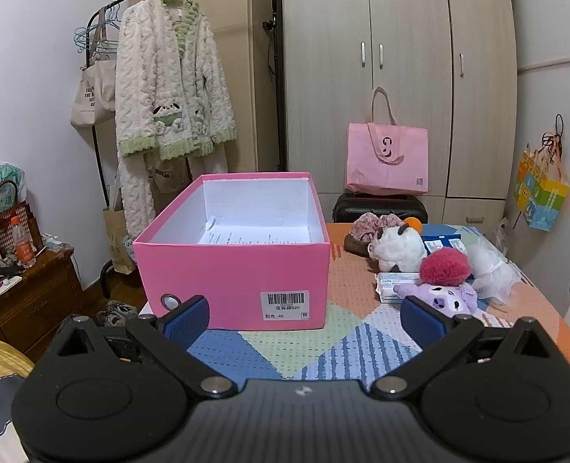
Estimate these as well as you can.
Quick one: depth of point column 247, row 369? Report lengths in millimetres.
The camera is separated from point column 247, row 369 by 270 millimetres.
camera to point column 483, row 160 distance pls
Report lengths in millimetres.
The distance from the camera to point column 483, row 160 is 1083 millimetres.
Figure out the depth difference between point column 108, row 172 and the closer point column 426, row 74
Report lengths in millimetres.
The difference in camera distance, point column 108, row 172 minus point column 426, row 74, is 364 millimetres.
